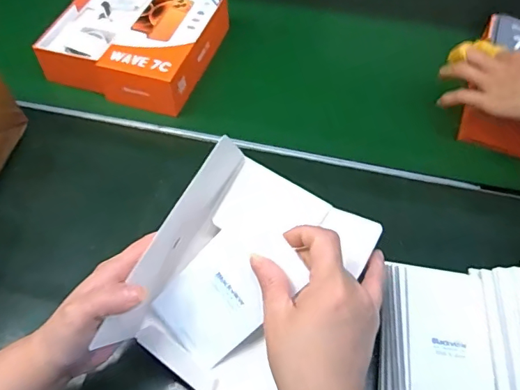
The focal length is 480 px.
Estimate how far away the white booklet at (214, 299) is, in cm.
34.2
